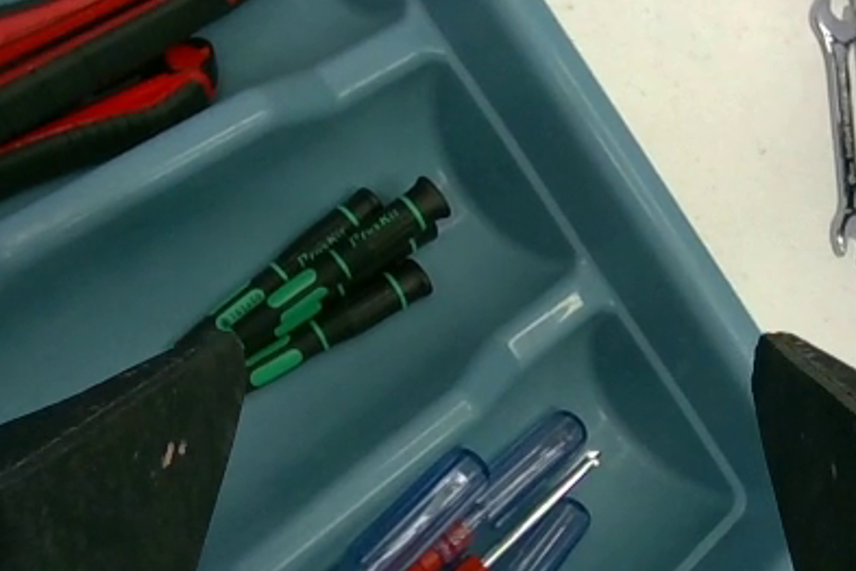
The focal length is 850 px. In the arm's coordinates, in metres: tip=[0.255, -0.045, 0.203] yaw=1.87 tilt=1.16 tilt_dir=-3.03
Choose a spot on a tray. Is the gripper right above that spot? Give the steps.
Tray: at (637, 184)
Spot straight below the gripper: (305, 407)
Offset right in the image ≈ 0.101 m
Offset up in the image ≈ 0.079 m
Image right, in the arm's axes = (cos(yaw), sin(yaw)) = (cos(1.87), sin(1.87)) = (-0.295, 0.956)
Image up, in the arm's axes = (-sin(yaw), cos(yaw)) = (-0.956, -0.295)
Move = offset right * image right + offset up * image up = 0.101 * (-0.295, 0.956) + 0.079 * (-0.956, -0.295) = (-0.105, 0.073) m
Target = tip + move = (0.255, -0.045) + (-0.105, 0.073) = (0.150, 0.028) m
Distance to move = sqrt((-0.105)^2 + 0.073^2) = 0.128 m
Lined up (within 0.02 m)? 0.128 >= 0.02, so no
